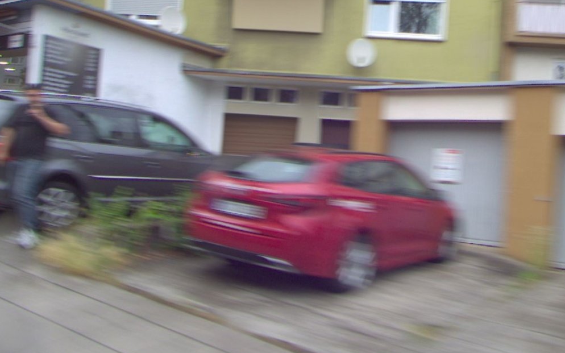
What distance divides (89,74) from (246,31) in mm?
5016

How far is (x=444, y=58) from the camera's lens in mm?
16140

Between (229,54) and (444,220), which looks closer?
(444,220)

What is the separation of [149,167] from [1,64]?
13.8 metres

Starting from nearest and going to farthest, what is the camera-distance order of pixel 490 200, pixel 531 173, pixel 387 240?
pixel 387 240, pixel 531 173, pixel 490 200

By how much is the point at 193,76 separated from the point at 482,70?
8.54 m

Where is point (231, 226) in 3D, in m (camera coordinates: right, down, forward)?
(-0.48, 0.46, 5.46)

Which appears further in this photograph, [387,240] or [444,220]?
[444,220]

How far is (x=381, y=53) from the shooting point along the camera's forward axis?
16.5 metres

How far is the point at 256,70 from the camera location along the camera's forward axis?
56.0ft

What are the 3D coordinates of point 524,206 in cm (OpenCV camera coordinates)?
(397, 48, 886)

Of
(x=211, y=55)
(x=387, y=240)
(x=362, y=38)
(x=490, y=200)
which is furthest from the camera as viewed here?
(x=211, y=55)

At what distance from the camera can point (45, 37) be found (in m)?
13.3

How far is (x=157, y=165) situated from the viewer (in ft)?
27.3

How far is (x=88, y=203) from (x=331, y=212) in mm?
3685

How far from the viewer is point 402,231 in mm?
6514

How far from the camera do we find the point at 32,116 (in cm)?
654

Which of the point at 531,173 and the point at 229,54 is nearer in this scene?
the point at 531,173

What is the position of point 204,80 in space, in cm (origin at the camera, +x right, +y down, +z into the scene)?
(-232, -280, 1721)

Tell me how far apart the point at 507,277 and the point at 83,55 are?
11114 mm

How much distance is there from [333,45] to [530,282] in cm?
1103

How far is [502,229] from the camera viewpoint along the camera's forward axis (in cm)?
945

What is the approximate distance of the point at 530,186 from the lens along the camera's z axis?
28.9 feet
